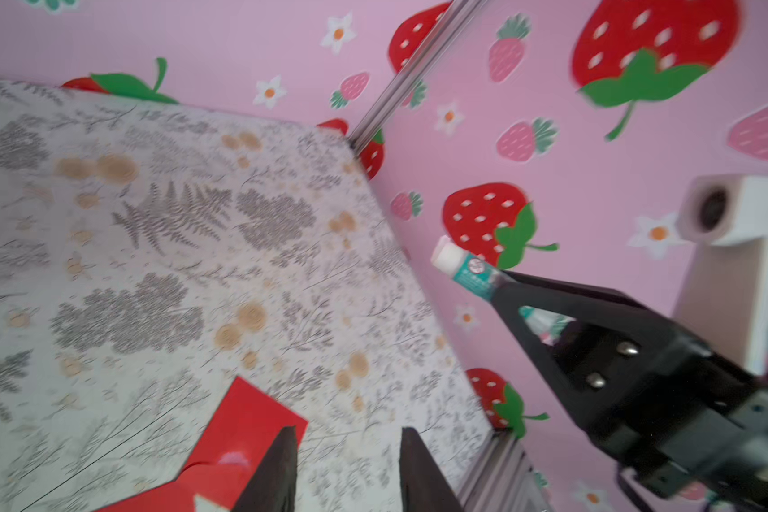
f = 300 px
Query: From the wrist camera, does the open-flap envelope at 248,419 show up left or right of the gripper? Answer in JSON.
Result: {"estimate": "left"}
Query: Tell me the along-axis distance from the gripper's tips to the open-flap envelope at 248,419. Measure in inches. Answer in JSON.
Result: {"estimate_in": 6.4}
